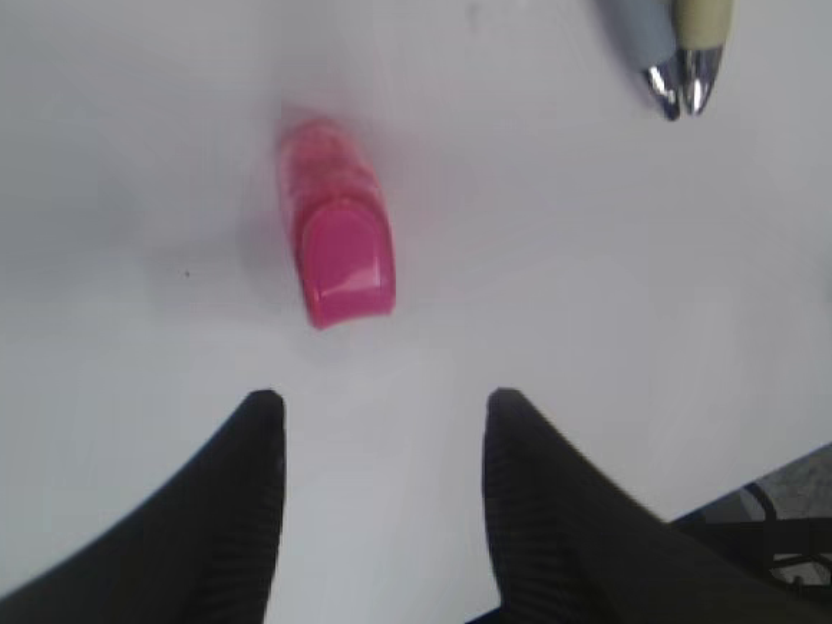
The pink pencil sharpener: still ahead of the fingertips after they advance 4 centimeters in the direction they face?
Nope.
how much do i slide the jaws over and up or down so they're lined up on the pink pencil sharpener
Give it in cm.
left by 0.9, then up by 2.9
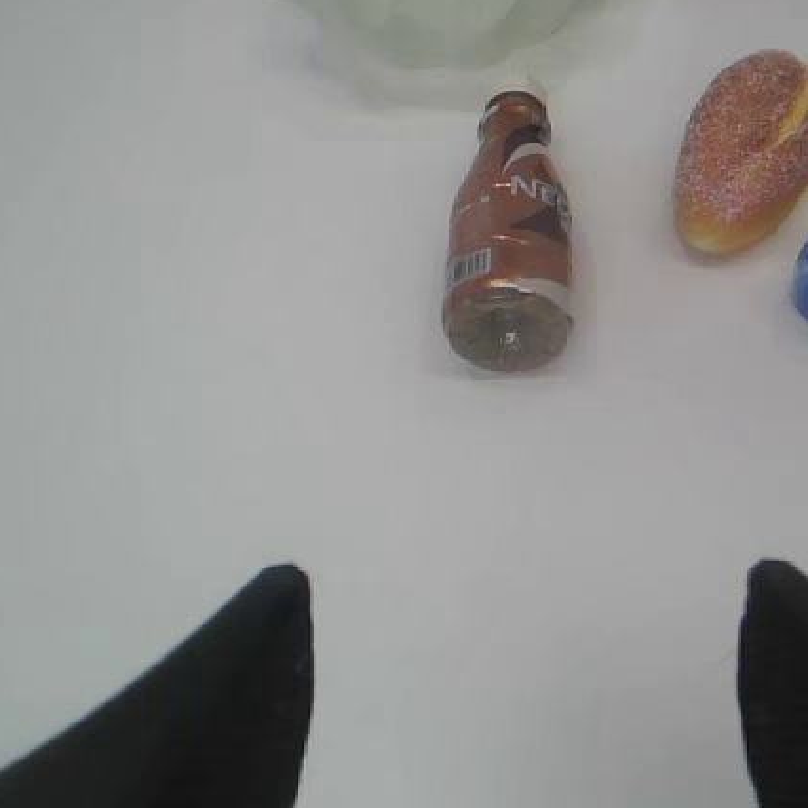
The coffee: still ahead of the fingertips after they advance 40 centimeters in the direction they face?
Nope.
